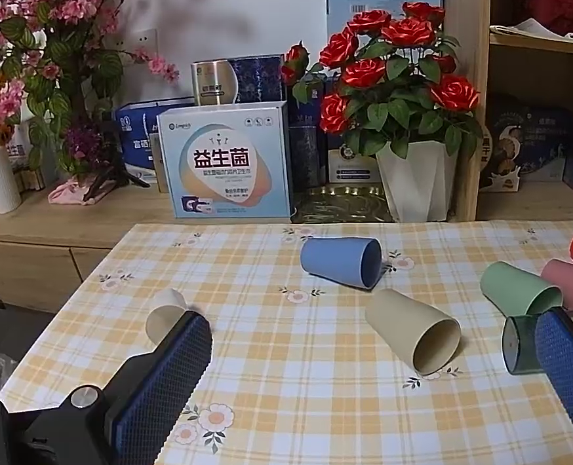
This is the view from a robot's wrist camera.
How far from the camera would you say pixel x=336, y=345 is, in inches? 18.7 in
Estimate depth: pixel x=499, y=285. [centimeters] 46.0 cm
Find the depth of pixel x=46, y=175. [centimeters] 117.7 cm
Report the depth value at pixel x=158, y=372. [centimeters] 9.2 cm
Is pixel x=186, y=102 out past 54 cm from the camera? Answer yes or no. yes
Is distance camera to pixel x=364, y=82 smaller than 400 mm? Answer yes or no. no
